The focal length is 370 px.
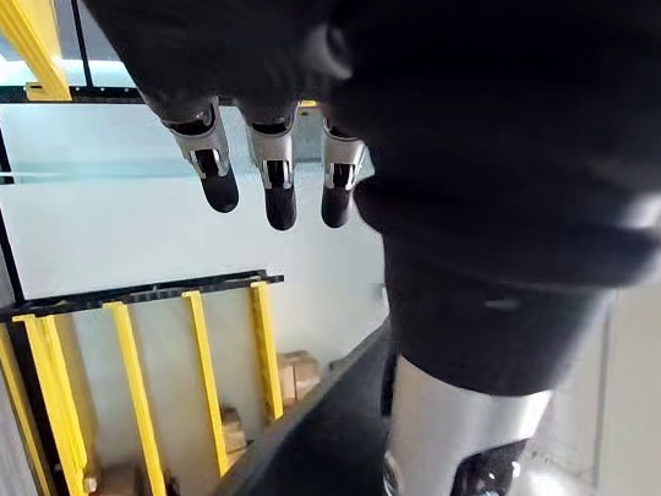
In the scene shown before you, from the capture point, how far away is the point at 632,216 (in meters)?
0.05

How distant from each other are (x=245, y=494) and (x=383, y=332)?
6.4cm

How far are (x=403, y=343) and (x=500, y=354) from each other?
0.75 inches

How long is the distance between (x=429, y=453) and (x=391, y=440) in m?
0.01

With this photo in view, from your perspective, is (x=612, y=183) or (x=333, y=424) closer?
(x=612, y=183)

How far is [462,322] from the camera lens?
66 millimetres

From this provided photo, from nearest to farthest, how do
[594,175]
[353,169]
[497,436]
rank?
[594,175] → [497,436] → [353,169]

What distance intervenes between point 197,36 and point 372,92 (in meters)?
0.04

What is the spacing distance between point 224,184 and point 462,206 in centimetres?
15.3

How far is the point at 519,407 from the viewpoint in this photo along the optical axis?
0.07 meters

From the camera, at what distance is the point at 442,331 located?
6.8cm

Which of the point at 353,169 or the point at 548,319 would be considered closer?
the point at 548,319

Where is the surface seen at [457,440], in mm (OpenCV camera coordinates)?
(26, 40, 73)

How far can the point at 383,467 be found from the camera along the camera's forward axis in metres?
0.09

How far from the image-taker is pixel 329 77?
0.216 feet

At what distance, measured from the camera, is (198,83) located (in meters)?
0.09

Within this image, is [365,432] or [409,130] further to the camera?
[365,432]

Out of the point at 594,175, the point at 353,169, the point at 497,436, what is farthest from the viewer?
the point at 353,169

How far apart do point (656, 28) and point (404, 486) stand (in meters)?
0.09

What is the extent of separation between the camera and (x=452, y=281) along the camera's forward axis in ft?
0.21

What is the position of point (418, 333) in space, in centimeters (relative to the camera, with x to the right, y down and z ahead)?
(1.8, 1.7, 7.2)

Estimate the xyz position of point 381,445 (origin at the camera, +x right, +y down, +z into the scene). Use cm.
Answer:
(1.3, 5.1, 9.2)

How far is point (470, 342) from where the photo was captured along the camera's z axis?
67 mm
